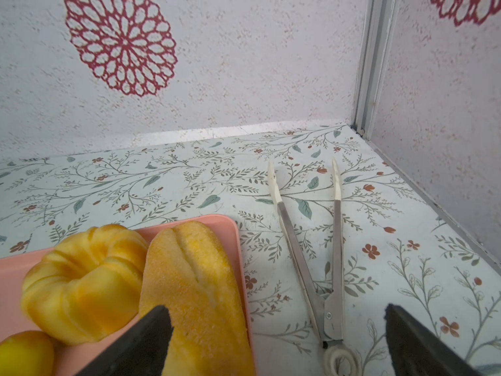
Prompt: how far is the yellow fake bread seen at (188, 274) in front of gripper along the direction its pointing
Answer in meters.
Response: Approximately 0.056 meters.

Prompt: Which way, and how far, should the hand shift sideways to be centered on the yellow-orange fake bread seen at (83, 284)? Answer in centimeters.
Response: Left 14.2 centimeters.

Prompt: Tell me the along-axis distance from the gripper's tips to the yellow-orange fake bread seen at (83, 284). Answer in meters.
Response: Approximately 0.055 meters.

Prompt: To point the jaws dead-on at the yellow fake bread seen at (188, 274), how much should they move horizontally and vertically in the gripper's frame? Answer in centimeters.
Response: Left 6.4 centimeters and down 3.3 centimeters.

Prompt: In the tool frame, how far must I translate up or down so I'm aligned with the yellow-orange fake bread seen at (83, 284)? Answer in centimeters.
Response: Down 4.1 centimeters.

